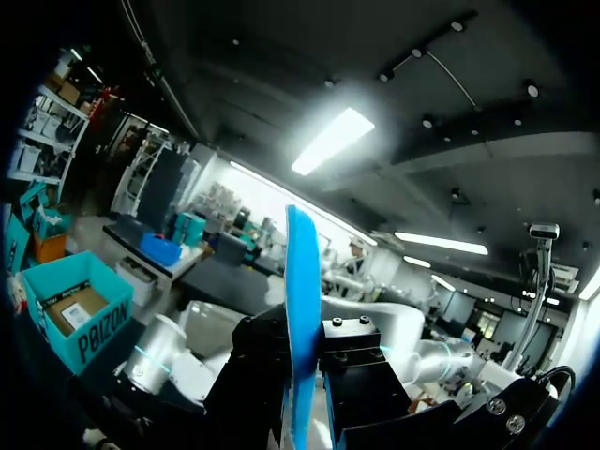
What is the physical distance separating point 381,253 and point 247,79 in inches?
210.16

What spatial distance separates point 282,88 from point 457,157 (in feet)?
8.542

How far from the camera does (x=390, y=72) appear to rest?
140.2 centimetres

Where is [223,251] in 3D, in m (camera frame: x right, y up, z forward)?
(-0.944, -0.242, 2.138)

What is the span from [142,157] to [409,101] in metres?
5.399

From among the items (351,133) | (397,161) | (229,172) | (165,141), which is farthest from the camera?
(229,172)

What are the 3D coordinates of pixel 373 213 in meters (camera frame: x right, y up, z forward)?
(1.924, 0.493, 5.396)

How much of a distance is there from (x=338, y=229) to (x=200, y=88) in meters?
5.139

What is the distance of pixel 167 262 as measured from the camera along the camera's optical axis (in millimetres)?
1240

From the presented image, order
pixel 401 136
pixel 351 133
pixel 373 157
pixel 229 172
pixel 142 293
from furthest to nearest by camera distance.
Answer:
pixel 229 172 → pixel 373 157 → pixel 401 136 → pixel 351 133 → pixel 142 293

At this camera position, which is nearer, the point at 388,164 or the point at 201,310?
the point at 201,310

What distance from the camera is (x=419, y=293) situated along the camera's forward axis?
5322mm

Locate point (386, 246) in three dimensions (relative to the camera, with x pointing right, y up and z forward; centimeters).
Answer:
(236.2, -45.0, 545.2)

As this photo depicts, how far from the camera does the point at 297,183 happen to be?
17.898ft

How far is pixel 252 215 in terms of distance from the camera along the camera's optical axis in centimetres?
544.3

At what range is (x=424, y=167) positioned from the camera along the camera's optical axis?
2224 mm

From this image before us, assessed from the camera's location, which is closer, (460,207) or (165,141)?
(460,207)

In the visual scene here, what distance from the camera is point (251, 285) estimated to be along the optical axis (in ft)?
6.200

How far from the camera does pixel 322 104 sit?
97.69 inches

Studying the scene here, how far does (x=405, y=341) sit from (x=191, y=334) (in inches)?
45.07

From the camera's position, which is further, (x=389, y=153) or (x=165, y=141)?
(x=165, y=141)

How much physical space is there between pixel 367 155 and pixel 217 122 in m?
3.973

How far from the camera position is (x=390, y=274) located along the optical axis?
5383 mm
